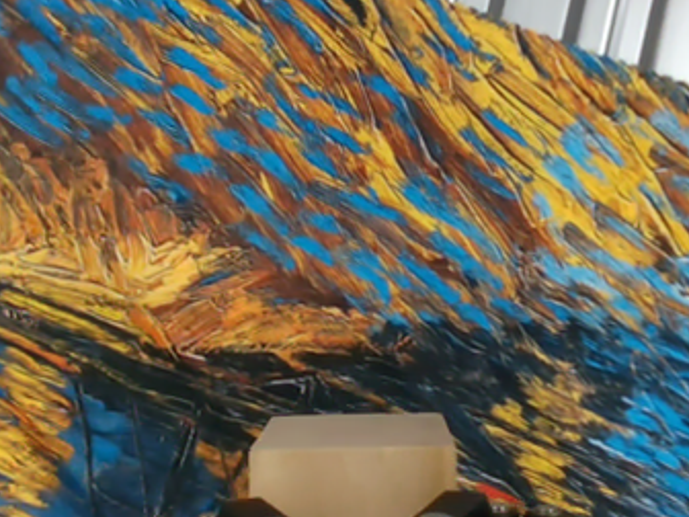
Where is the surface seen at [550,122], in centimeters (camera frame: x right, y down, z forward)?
(10.8, -7.1, 48.5)

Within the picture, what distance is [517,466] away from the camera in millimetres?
485

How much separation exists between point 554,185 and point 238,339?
18.5cm

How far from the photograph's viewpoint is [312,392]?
0.487 m

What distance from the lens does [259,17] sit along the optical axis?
1.607 ft

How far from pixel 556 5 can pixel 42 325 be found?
31.8cm

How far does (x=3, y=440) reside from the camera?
0.492 metres

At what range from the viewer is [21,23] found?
493 mm

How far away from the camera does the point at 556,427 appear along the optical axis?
484 millimetres

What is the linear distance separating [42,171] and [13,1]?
3.57 inches

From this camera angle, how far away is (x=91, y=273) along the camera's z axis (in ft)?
1.610

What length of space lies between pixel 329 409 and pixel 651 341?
17.3 centimetres

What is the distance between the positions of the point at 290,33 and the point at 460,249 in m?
0.144

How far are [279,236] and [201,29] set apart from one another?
0.381 feet

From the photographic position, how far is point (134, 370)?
49.1 centimetres

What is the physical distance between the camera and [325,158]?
1.601 ft

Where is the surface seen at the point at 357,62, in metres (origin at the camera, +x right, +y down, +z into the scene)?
(0.007, -0.103, 0.488)

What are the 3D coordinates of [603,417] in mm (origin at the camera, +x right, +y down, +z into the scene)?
(136, 83, 483)
